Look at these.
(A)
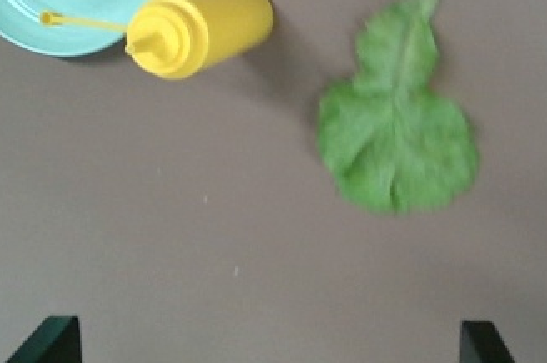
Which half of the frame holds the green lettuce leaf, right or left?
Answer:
right
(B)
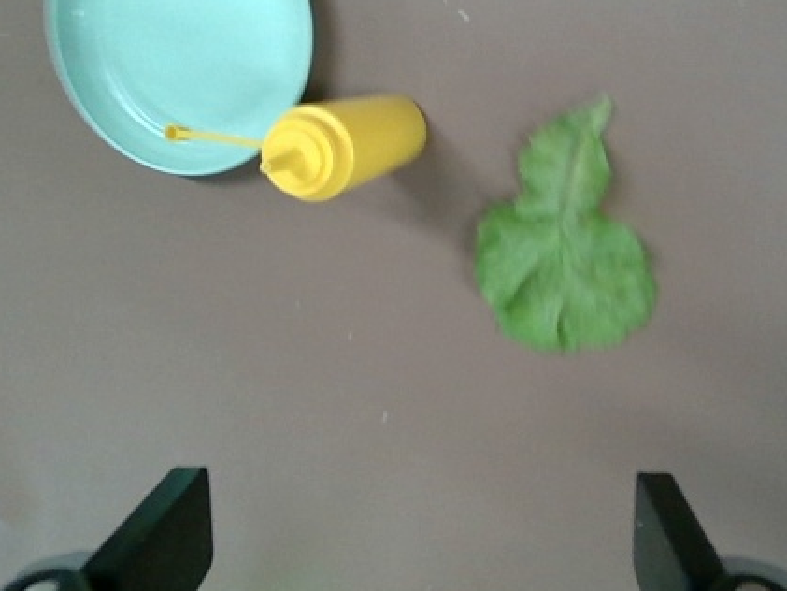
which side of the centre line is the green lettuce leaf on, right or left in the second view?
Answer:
right
